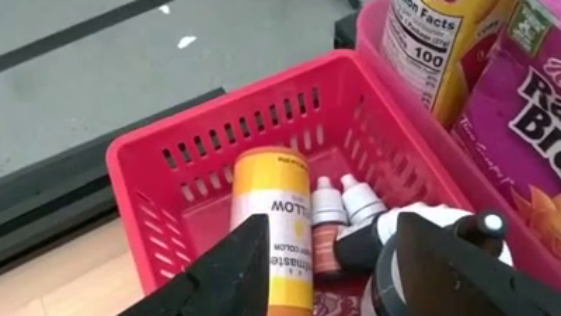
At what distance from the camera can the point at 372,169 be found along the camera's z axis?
0.676 feet

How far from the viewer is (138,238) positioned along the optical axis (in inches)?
6.24

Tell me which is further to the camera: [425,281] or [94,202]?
[94,202]

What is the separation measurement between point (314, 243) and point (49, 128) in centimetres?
124.9

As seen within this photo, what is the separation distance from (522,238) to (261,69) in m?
1.194

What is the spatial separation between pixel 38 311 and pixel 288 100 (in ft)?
0.481

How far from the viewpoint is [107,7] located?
1463mm

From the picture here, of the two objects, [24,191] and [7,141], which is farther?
[7,141]

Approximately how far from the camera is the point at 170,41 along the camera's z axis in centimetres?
137.3

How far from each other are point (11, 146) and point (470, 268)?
1.385m

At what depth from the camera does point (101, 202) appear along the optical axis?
0.212m

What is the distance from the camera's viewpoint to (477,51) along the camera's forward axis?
153 mm

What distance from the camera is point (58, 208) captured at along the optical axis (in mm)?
210

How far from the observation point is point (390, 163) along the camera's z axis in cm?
18.9

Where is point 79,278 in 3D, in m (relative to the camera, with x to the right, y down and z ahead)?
(-0.093, 0.056, 0.211)

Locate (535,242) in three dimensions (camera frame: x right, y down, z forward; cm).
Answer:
(7.9, 2.6, 13.9)

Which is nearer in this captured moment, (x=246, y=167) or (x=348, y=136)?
(x=246, y=167)
